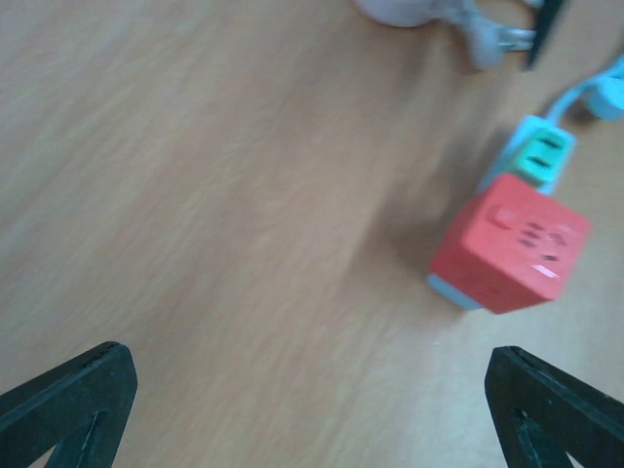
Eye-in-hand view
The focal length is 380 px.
Quick one: pixel (222,55) or pixel (524,148), which is farther out from the camera?
Seen from the camera, of pixel (524,148) and pixel (222,55) the further one is pixel (222,55).
Tell me how far into the scene pixel (321,18) sits, measured from the camera. Report lengths in cm.
From the lens, pixel (321,18) is about 37.9 cm away.
Distance between pixel (78,138) and pixel (321,18) please
Report lengths in cm.
From pixel (78,138) to pixel (321,18) it is 25.4 cm.
